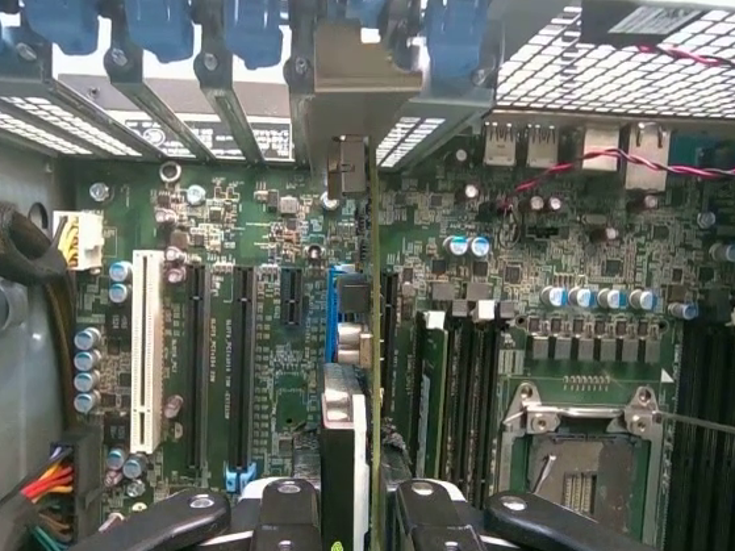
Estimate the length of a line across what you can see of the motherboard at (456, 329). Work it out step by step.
True span ≈ 27.3 cm
Endpoints: (77, 307), (681, 343)
Span in pixels = √((681 − 77)² + (343 − 307)²) = 605 px
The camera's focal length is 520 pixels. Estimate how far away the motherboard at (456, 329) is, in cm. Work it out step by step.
Distance from the camera = focal length × true span ÷ span in pixels = 520 × 27.3 ÷ 605 = 23.5 cm
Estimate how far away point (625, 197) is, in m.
0.23
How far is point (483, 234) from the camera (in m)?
0.23
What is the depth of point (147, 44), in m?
0.11
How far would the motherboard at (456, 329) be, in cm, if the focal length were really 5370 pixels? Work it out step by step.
Distance from the camera = focal length × true span ÷ span in pixels = 5370 × 27.3 ÷ 605 = 242.3 cm
